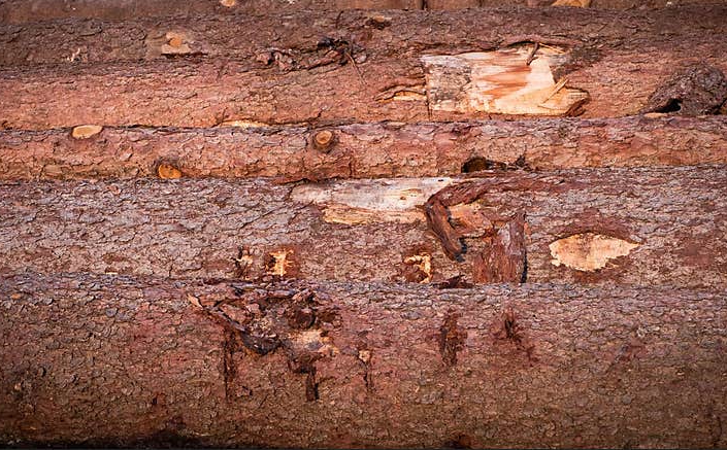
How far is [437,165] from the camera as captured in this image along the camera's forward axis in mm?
4159

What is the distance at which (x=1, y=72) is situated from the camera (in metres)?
4.92

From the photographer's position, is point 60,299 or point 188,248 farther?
point 188,248

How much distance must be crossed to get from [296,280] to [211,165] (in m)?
1.15

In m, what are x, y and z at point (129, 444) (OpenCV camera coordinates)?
(-0.75, 0.71, 3.04)

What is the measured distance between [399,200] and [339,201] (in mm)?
242

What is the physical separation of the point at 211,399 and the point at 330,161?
146 cm

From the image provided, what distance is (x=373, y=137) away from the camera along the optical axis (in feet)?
13.7

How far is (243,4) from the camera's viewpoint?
554 cm

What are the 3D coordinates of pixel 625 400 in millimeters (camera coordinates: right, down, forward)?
(802, 537, 2904)

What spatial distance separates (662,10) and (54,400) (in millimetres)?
3569

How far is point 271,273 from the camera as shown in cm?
366

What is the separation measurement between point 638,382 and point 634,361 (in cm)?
6

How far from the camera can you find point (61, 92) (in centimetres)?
480

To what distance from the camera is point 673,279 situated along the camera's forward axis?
3.49 m

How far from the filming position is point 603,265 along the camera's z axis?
3.56 meters

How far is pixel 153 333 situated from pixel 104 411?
289mm

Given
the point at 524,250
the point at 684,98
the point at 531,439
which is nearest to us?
the point at 531,439

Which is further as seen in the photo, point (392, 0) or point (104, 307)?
point (392, 0)

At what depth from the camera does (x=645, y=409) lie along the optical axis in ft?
9.50

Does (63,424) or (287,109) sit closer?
(63,424)

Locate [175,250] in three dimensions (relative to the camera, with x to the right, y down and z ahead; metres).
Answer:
(-0.73, 0.10, 3.71)

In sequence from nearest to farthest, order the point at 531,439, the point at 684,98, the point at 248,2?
1. the point at 531,439
2. the point at 684,98
3. the point at 248,2
